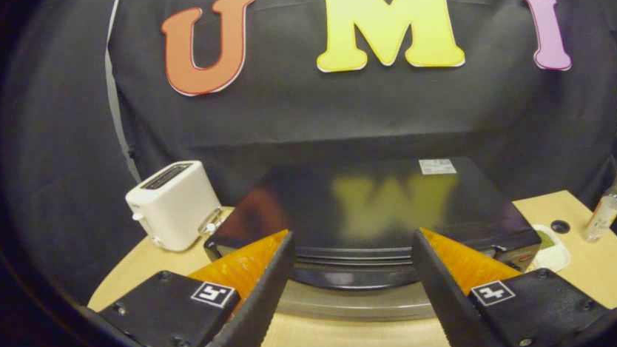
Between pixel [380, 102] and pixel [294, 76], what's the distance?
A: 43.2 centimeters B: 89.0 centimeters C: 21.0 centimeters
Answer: C
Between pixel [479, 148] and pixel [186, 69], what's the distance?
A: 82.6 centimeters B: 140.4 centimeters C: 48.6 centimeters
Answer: A
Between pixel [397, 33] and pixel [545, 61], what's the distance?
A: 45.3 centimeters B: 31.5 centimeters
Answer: A
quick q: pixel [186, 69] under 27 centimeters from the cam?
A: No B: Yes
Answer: A
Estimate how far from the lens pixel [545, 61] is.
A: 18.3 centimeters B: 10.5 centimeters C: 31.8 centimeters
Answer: C
